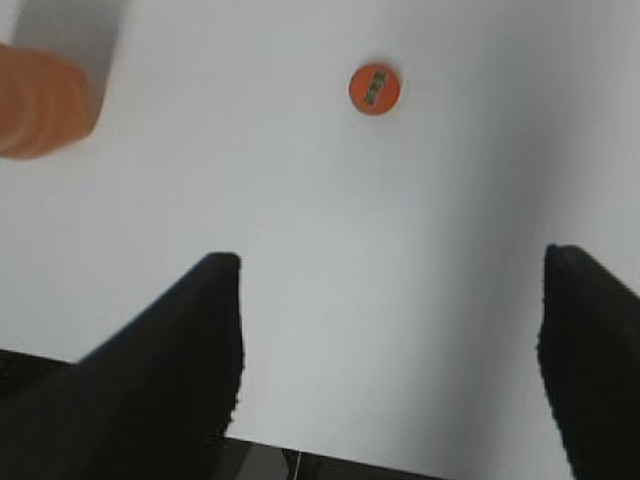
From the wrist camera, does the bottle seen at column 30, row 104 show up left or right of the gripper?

left

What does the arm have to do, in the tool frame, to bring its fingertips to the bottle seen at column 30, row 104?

17.0 cm left, 3.1 cm down and 20.4 cm forward

